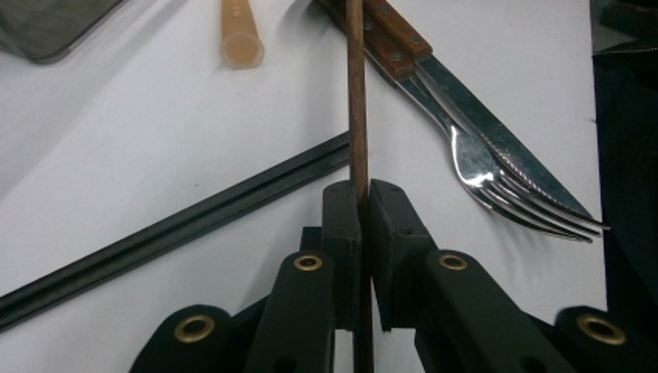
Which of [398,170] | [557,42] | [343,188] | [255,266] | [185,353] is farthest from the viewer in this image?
[557,42]

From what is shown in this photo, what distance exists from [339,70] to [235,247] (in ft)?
0.344

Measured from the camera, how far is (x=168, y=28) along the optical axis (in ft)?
0.600

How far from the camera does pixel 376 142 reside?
155 mm

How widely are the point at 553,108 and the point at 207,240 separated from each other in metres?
0.180

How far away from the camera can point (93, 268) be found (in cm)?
11.8

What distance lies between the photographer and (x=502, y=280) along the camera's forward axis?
127mm

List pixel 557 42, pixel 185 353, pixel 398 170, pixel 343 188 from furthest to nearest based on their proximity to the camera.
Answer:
pixel 557 42 → pixel 398 170 → pixel 343 188 → pixel 185 353

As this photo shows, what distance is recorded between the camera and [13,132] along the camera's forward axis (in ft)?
0.476

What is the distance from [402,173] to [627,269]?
6.56 inches

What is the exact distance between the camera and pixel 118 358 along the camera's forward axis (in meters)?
0.108

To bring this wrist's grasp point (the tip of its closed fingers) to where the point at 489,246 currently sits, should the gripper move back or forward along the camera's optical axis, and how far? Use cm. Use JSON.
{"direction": "forward", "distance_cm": 2.0}

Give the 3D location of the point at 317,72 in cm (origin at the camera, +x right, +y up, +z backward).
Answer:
(-0.6, 5.9, -17.4)

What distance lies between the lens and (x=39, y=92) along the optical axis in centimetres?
15.7

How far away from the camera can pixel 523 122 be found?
0.549 ft

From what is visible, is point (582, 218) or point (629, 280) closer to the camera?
point (582, 218)

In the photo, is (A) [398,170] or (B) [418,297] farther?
(A) [398,170]

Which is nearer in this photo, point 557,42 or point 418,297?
point 418,297

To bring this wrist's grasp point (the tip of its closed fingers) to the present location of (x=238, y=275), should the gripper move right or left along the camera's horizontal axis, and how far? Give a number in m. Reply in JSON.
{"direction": "left", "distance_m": 0.043}

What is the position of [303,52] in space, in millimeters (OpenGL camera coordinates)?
(-14, 72, -181)

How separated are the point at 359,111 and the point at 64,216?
0.119 m

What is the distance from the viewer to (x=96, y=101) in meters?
0.156

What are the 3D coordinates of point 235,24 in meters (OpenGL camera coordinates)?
(-0.046, 0.079, -0.164)

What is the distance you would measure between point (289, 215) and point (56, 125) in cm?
11.3

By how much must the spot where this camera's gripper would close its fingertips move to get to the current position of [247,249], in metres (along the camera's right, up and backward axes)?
(-0.040, -0.016, -0.014)

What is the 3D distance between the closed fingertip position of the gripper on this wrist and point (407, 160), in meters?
0.049

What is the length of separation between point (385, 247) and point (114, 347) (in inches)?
3.81
